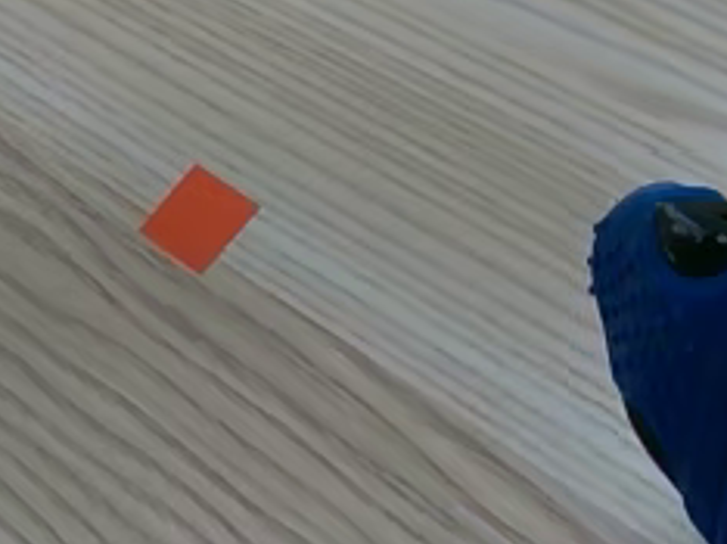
| the small red square at (203, 209) width (centimetres) | 1.8 |
| camera depth of the small red square at (203, 209) (centimetres) | 27.4 |
